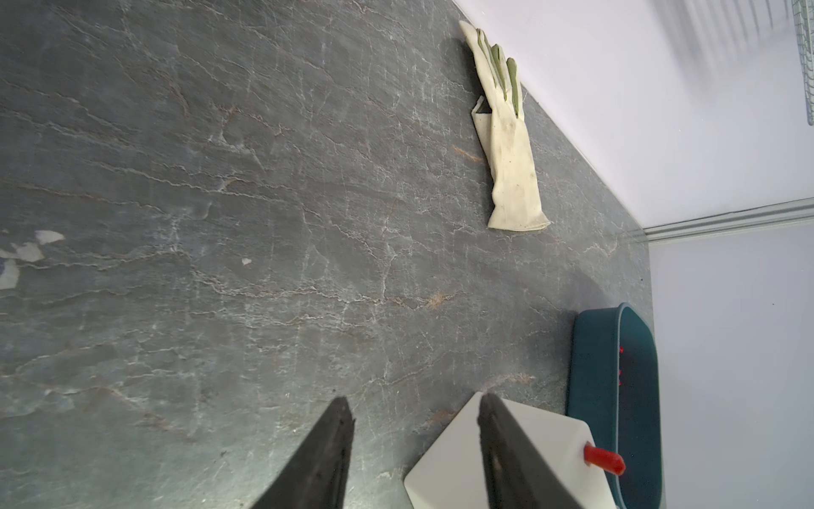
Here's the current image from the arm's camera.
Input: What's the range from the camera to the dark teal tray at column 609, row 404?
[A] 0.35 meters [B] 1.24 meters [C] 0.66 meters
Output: A
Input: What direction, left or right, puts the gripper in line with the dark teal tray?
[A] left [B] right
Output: B
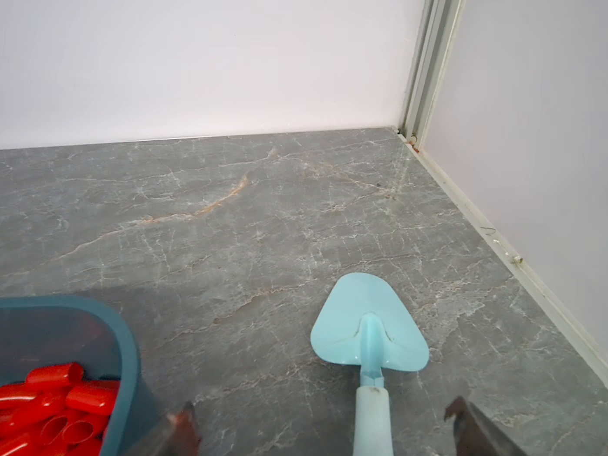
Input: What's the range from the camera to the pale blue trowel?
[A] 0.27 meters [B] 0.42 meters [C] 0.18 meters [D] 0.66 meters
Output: C
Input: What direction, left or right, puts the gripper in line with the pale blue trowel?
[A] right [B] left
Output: A
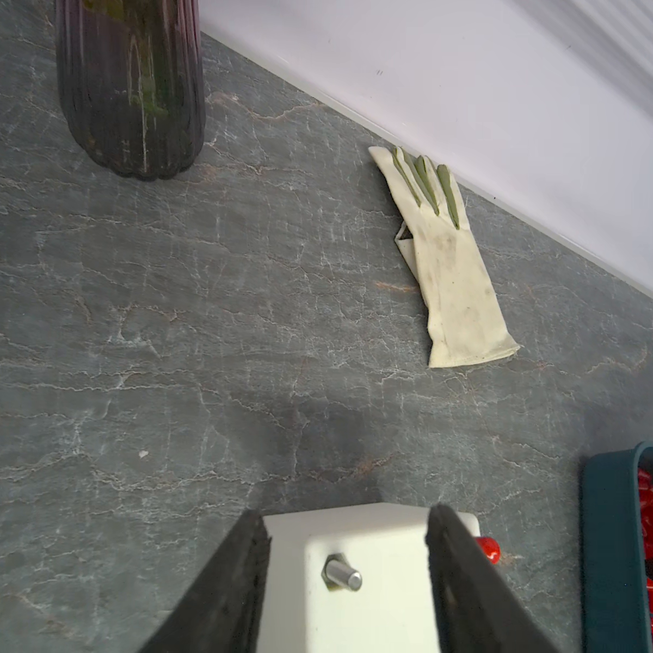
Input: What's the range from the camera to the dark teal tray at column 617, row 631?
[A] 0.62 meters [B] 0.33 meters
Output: B
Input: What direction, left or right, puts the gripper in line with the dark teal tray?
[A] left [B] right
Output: B
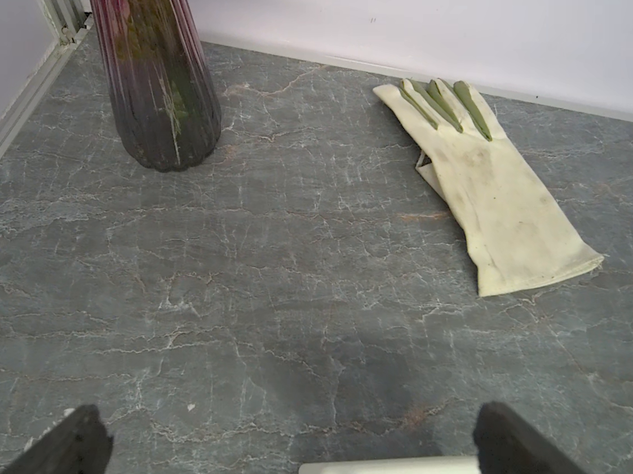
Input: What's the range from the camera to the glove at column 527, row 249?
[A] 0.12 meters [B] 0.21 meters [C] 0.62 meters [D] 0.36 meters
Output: D
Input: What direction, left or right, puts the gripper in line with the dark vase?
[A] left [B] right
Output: A
